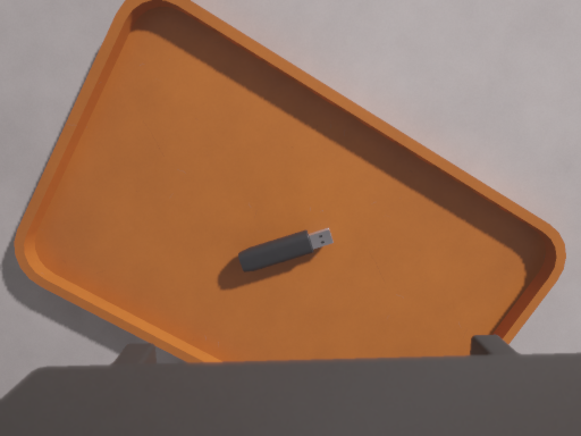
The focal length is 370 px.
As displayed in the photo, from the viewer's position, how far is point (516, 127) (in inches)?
7.96

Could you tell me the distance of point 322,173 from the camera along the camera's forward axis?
0.20 meters

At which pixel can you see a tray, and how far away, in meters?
[252,169], 0.203 meters

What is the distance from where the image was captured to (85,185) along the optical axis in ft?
0.67

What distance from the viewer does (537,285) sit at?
211 mm

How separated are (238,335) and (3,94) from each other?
18.8 centimetres

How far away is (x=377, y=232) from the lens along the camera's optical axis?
210 millimetres

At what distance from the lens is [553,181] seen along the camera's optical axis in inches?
8.18

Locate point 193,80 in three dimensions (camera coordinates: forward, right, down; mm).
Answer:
(194, -52, -73)

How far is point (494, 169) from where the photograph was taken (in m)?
0.21

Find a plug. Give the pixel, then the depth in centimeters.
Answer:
(283,249), 20.0 centimeters

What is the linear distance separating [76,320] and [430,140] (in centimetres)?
23.5

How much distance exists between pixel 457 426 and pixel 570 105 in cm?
22.3

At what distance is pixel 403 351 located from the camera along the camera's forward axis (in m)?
0.22

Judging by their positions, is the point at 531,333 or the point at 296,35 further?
the point at 531,333

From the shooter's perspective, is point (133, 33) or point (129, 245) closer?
point (133, 33)

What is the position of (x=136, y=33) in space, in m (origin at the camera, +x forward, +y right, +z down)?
(0.190, -0.080, -0.096)

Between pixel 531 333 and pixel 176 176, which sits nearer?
pixel 176 176

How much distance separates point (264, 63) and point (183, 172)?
0.241 ft
